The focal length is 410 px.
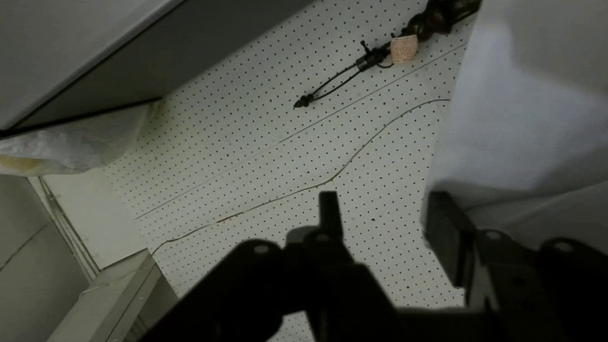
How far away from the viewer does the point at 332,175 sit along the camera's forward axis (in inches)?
37.25

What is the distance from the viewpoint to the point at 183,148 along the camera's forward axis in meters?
1.01

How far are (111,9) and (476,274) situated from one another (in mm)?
526

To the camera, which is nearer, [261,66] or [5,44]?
[5,44]

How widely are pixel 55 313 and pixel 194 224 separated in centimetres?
41.3

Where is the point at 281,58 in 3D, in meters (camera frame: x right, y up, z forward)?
(-0.050, 0.251, 0.907)

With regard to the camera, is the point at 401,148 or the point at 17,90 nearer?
the point at 17,90

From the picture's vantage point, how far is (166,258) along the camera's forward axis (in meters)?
1.11

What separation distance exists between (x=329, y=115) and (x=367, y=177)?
0.17 metres

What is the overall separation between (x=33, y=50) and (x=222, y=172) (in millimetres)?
521

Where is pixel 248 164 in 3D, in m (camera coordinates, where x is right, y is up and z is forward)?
(-0.134, 0.017, 0.985)

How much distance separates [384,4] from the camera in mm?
833

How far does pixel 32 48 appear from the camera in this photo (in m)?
0.53

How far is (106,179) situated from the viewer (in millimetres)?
1108

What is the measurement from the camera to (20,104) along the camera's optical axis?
0.56 m

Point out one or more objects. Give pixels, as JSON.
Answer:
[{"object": "cloth", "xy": [564, 101]}]

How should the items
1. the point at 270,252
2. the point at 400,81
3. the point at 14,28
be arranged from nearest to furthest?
1. the point at 270,252
2. the point at 14,28
3. the point at 400,81

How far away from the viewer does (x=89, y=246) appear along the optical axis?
118.4 centimetres
